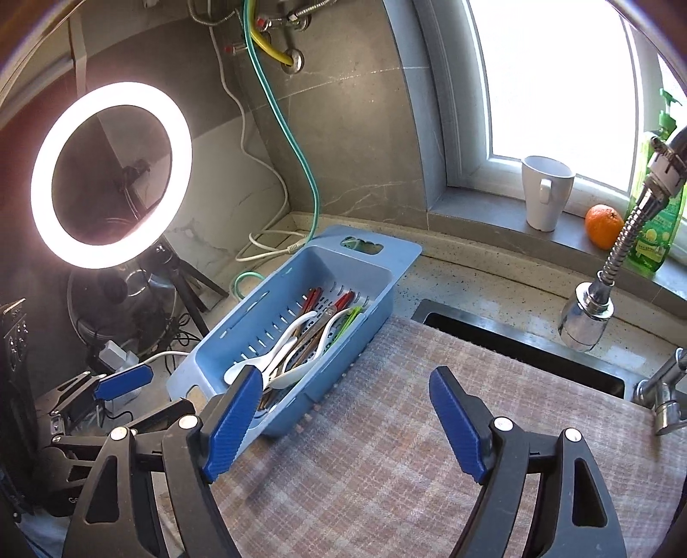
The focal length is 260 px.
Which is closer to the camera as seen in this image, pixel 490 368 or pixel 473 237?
pixel 490 368

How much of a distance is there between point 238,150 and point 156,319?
0.432 metres

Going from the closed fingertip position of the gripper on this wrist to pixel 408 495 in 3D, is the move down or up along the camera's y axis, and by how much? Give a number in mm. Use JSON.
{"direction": "down", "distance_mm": 152}

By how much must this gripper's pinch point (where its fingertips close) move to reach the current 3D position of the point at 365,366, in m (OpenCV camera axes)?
(0.022, 0.044, 0.179)

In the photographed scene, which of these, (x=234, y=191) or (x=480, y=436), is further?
(x=234, y=191)

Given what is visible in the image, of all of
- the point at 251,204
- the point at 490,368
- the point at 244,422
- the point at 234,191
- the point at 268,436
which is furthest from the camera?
the point at 251,204

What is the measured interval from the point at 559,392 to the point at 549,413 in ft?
0.092

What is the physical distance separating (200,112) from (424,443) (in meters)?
0.630

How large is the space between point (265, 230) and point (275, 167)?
0.159 meters

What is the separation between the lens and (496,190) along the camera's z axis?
399mm

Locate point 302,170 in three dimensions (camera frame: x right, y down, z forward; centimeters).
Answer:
(-9.0, -26.8, 50.6)

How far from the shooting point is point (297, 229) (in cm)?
65.2

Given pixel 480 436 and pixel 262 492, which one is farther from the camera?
pixel 262 492

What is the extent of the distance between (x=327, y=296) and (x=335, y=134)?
283mm

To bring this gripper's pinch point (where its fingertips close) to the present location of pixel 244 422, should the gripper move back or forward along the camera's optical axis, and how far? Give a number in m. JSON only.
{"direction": "back", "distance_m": 0.038}

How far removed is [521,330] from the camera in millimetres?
310

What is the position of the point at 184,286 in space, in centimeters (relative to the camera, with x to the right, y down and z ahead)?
(-27.4, -2.1, 39.4)

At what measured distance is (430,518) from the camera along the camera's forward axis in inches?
6.82

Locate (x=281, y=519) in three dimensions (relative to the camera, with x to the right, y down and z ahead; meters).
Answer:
(-0.066, 0.229, 0.199)

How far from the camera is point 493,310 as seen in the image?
13.80 inches

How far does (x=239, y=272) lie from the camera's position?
552mm

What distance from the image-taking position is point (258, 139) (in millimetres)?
486

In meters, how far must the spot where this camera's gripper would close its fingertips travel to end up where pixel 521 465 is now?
0.093

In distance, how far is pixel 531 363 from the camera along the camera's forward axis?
28.4cm

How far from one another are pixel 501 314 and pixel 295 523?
37.6 cm

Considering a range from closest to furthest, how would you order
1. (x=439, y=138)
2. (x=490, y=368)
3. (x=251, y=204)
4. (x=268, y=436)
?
(x=490, y=368) < (x=268, y=436) < (x=439, y=138) < (x=251, y=204)

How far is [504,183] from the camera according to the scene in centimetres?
38.1
